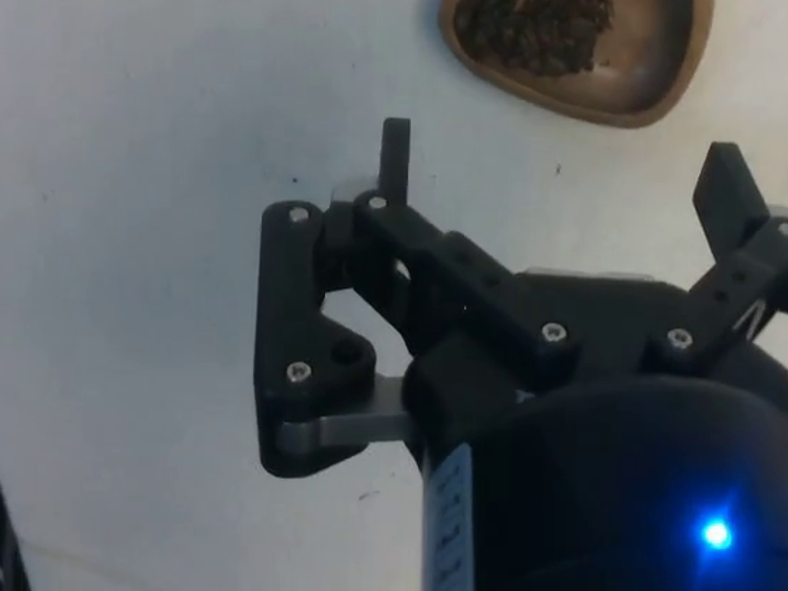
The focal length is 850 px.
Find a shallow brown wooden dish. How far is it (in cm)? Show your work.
Position in the image: (649, 52)
Edge pixels: (439, 21), (711, 21)
Apparent size = 711 − 439 = 272 px
Real size ≈ 9.9 cm
Distance = focal length × real size ÷ apparent size = 850 × 9.9 ÷ 272 = 30.9 cm
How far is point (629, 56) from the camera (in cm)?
32.8
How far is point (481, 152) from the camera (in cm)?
35.9
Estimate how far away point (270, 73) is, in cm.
34.8
